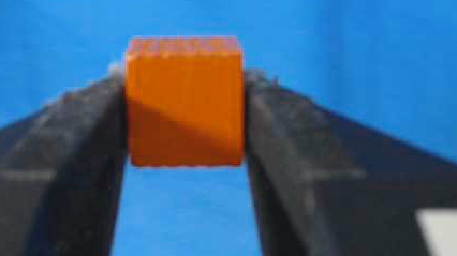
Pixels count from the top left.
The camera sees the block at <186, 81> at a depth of fourteen centimetres.
